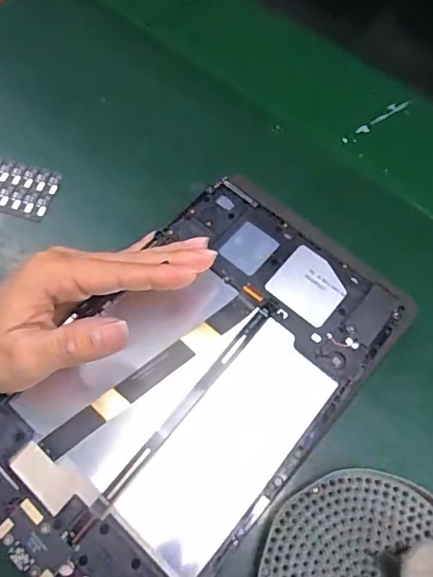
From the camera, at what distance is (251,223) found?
12.90 inches

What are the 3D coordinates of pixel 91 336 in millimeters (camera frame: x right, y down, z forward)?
(-58, 21, 229)

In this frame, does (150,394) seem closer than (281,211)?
Yes

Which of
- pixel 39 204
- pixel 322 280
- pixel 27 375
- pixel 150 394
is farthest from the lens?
pixel 39 204

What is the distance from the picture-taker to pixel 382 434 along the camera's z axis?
301 mm

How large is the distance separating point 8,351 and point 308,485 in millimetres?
176

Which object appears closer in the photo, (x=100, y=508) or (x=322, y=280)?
(x=100, y=508)

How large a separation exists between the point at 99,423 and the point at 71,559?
64mm

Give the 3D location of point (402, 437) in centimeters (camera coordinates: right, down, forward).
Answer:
(10.9, 8.5, 30.1)

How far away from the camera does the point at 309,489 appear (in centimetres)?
28.3

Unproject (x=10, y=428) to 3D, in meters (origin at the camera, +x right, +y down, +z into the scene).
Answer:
(-0.113, 0.075, 0.272)

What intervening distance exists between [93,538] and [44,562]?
0.03 metres

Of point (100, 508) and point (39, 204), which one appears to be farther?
point (39, 204)

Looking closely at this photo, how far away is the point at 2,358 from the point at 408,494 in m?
0.23

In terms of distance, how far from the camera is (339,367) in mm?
290

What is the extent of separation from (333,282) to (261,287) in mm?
47

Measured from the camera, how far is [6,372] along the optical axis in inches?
9.56

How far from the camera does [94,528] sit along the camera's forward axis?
0.834 ft

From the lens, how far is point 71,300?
26.4 centimetres

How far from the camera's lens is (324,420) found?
28.2 cm

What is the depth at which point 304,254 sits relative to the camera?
0.32 m

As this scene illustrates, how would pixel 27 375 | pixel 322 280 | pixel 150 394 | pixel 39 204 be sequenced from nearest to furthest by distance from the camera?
pixel 27 375 → pixel 150 394 → pixel 322 280 → pixel 39 204
